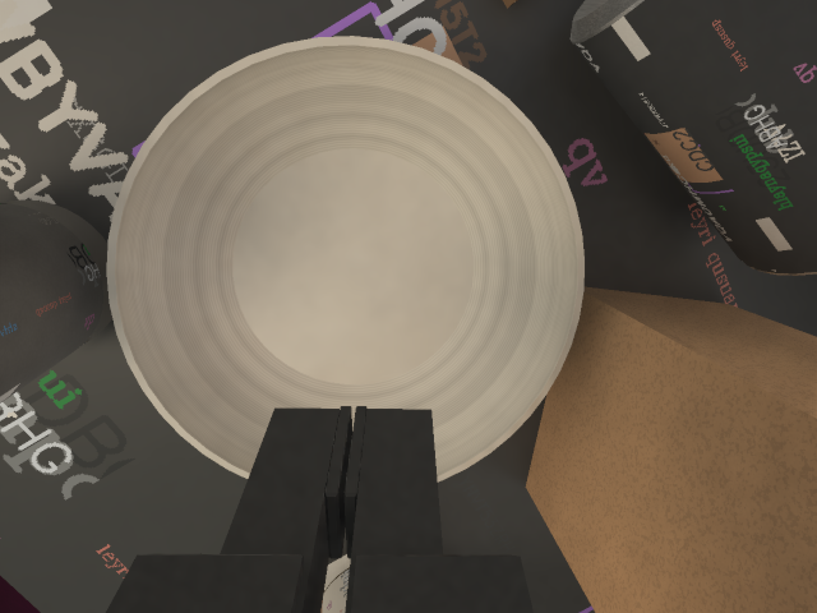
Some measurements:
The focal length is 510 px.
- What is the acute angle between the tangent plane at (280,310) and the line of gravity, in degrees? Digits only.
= 90
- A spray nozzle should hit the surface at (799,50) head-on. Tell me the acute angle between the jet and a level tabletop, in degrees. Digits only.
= 64
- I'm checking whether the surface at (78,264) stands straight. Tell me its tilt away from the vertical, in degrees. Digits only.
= 0
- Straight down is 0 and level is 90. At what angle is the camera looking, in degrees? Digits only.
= 17
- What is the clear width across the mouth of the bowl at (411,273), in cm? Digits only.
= 15
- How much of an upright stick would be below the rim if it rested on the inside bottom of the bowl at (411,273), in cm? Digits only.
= 3
